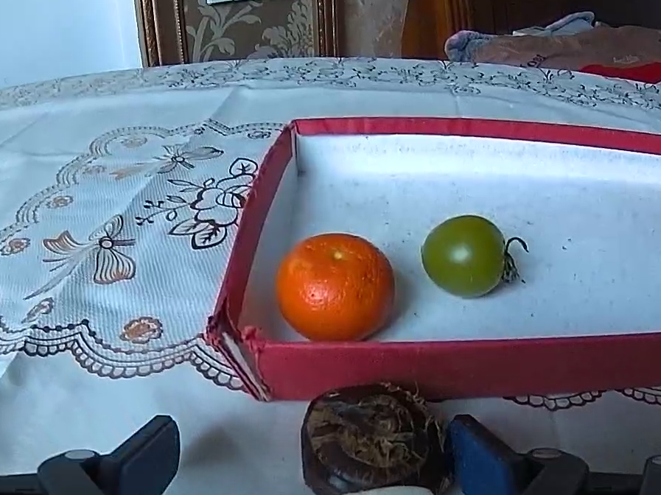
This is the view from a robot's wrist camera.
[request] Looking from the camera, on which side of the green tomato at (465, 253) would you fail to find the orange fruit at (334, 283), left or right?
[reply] Right
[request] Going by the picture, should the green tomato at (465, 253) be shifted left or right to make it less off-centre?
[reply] Left
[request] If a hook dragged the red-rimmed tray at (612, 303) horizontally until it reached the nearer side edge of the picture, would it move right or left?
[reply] Right
